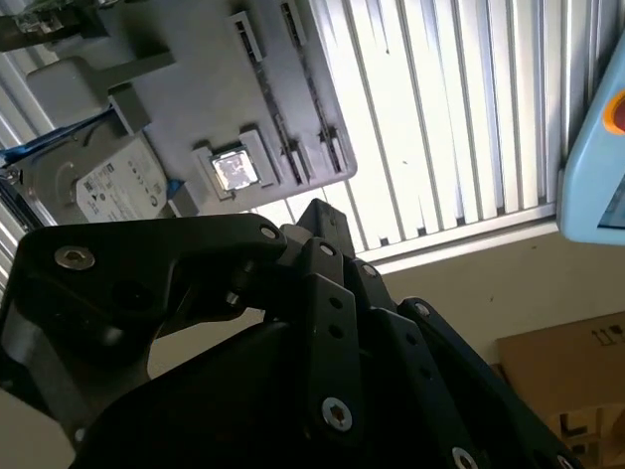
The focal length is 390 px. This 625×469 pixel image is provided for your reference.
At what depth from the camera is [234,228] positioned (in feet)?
0.35

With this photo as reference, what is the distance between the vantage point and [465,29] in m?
0.31

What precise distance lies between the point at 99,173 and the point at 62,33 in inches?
3.88

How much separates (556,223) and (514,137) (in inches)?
3.86

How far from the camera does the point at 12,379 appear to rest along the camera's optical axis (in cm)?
7.6

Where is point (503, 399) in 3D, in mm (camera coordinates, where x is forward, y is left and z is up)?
(86, -42, -36)

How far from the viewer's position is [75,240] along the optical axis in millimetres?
75

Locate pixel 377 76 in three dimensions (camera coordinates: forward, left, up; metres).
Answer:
(0.329, -0.054, 0.133)

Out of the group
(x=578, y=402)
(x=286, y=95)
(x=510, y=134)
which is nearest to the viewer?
(x=286, y=95)

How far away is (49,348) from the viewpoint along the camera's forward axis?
6.8 cm

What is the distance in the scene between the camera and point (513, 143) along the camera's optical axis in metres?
0.36

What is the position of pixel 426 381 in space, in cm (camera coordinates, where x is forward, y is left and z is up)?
(7.9, -2.3, -3.0)

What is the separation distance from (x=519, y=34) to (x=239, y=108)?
23.4cm

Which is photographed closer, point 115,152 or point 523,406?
point 523,406

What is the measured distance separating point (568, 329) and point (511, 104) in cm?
146.4

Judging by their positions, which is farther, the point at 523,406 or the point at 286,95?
the point at 286,95

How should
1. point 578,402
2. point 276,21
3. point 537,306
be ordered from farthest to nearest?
point 537,306 → point 578,402 → point 276,21

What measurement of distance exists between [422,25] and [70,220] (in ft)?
0.96

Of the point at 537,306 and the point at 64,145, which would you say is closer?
the point at 64,145

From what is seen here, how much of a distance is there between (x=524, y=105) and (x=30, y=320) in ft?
1.24

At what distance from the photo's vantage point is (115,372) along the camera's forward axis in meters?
0.07

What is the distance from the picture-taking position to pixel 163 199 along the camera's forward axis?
0.35 metres

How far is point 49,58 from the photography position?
325mm
